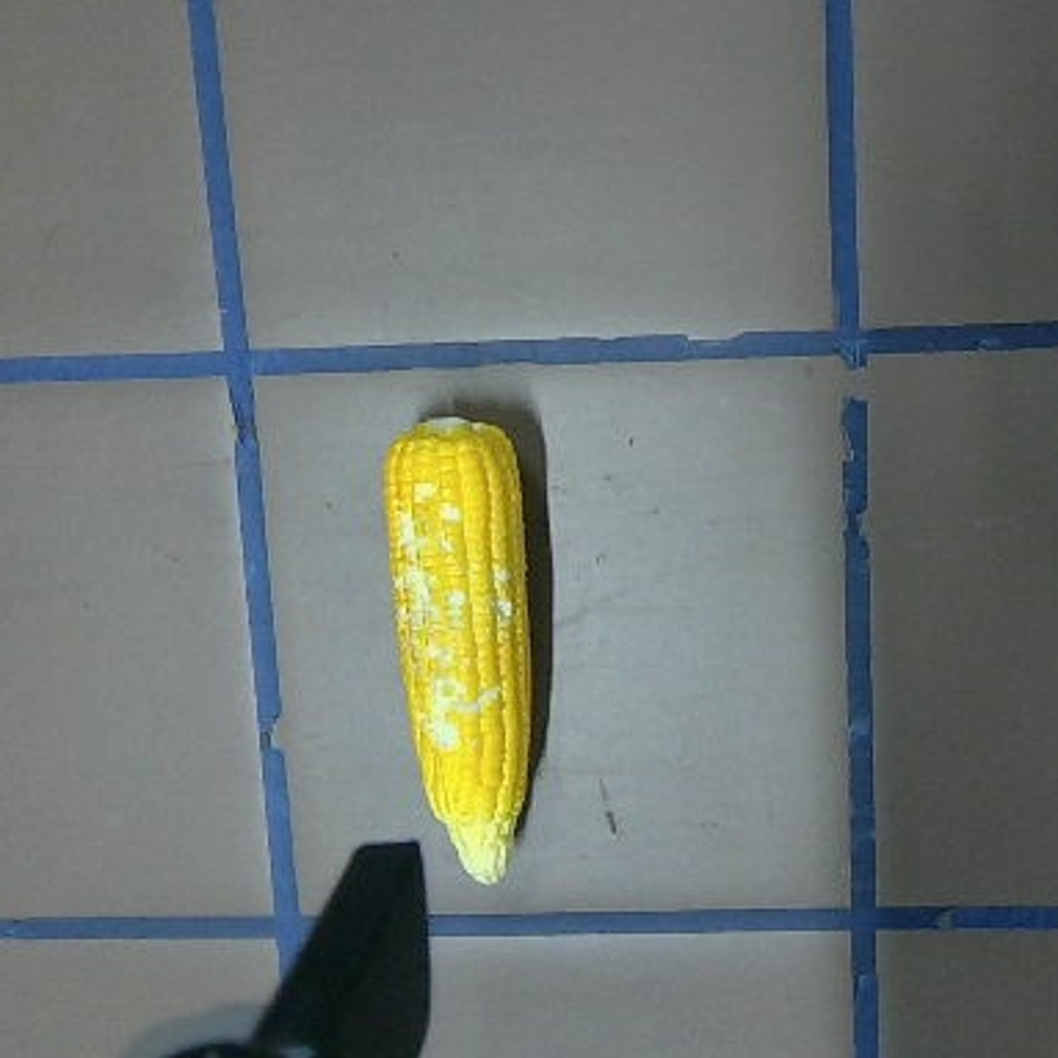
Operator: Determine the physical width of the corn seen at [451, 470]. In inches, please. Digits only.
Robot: 1.8
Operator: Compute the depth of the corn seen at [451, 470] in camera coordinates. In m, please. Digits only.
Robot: 0.454
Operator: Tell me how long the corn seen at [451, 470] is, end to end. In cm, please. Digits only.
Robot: 18.2
